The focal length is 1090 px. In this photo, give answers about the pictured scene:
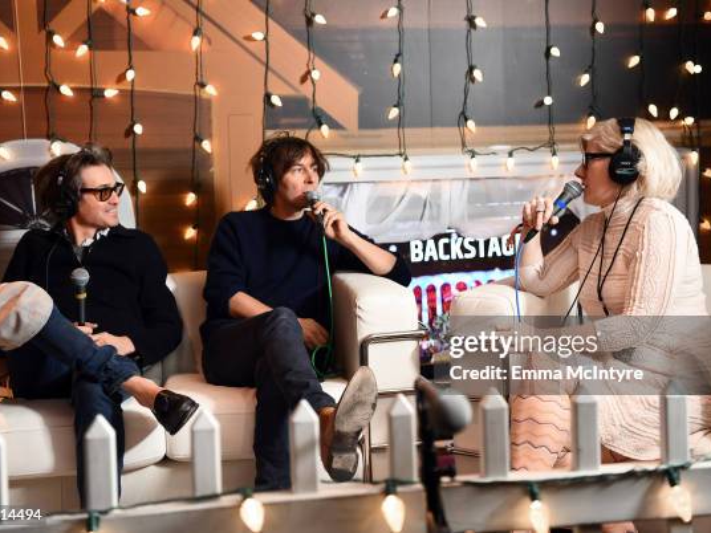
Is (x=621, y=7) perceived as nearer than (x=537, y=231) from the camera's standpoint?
No

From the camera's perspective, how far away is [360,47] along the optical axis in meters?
4.11

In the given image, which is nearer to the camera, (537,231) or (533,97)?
(537,231)

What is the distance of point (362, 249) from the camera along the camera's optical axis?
333 centimetres

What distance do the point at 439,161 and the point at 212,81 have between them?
908 millimetres

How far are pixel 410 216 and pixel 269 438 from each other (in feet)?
5.05

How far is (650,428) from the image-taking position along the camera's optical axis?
101 inches

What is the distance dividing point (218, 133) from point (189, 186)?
0.22 metres

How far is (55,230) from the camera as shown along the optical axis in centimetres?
329

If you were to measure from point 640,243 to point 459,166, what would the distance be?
1557 mm

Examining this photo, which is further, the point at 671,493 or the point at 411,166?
the point at 411,166

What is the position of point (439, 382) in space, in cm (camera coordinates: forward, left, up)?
(376, -29, -40)

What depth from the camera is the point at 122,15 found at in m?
3.86

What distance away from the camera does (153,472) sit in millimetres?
2966

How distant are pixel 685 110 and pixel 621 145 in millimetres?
1755

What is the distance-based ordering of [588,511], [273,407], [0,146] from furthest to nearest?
[0,146], [273,407], [588,511]

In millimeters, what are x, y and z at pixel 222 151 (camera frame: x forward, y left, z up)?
(3985, 489, 421)

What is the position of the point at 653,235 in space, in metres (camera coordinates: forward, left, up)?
(2.67, -0.73, 0.08)

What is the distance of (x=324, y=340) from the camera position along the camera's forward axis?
10.9ft

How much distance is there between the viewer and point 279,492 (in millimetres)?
1786

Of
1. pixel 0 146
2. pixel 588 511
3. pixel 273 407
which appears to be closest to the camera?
pixel 588 511

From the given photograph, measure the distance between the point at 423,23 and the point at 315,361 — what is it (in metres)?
1.53

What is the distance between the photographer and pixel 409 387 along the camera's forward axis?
3.14 metres
